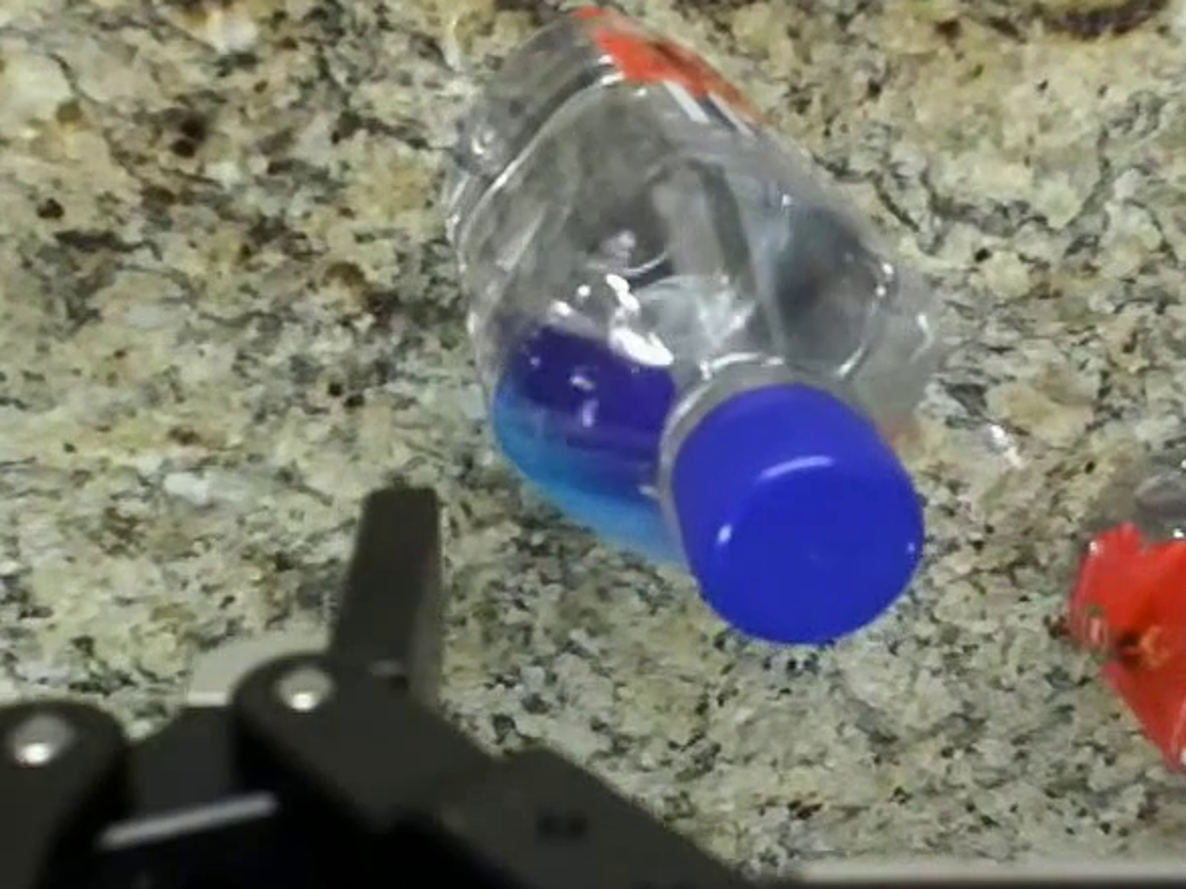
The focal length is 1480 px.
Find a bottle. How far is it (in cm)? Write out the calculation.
Location: (697, 312)
Opposite edges: (544, 495), (832, 190)
Size in pixels = √((832 − 544)² + (495 − 190)²) = 419 px
Real size ≈ 6.8 cm
Depth = focal length × real size ÷ size in pixels = 1480 × 6.8 ÷ 419 = 24.0 cm
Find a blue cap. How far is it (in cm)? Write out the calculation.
Location: (796, 501)
Opposite edges: (735, 396), (851, 628)
Size in pixels = √((851 − 735)² + (628 − 396)²) = 259 px
Real size ≈ 3.4 cm
Depth = focal length × real size ÷ size in pixels = 1480 × 3.4 ÷ 259 = 19.4 cm
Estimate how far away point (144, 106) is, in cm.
32.7
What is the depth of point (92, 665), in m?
0.386
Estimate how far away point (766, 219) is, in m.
0.232
